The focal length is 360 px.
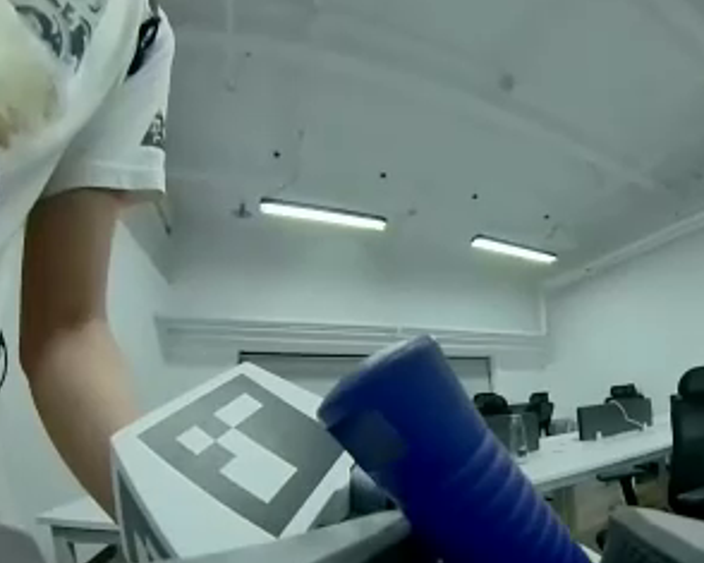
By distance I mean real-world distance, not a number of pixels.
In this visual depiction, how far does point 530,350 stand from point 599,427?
12.064ft

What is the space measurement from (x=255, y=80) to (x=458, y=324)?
160.64 inches

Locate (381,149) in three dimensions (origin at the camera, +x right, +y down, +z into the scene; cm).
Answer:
(25.4, -139.4, 392.2)

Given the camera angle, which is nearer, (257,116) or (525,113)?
(525,113)

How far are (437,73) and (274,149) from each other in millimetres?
1934

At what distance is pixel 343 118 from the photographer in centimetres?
358.2

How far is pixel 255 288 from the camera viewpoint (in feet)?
16.964

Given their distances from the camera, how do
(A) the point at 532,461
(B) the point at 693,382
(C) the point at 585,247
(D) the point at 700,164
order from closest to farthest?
1. (B) the point at 693,382
2. (A) the point at 532,461
3. (D) the point at 700,164
4. (C) the point at 585,247

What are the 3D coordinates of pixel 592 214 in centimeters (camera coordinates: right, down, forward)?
(318.4, -105.4, 423.1)

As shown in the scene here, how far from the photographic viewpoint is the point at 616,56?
222.9 cm

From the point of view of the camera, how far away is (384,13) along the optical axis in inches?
98.87

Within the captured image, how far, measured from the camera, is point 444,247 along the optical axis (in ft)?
18.671

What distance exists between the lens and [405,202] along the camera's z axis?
4.758m

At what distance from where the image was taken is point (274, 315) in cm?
511.5

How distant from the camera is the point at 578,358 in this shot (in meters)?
4.672

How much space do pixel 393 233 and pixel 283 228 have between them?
5.079 feet

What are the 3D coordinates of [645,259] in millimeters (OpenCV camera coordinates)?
(3716, -416, 3675)

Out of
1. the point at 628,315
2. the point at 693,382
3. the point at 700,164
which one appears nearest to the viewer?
the point at 693,382

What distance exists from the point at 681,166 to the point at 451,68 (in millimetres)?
2915

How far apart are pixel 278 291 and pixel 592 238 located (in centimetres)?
458.1

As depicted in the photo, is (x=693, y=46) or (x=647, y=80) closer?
(x=693, y=46)

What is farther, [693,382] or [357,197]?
[357,197]

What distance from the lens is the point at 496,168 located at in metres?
3.853
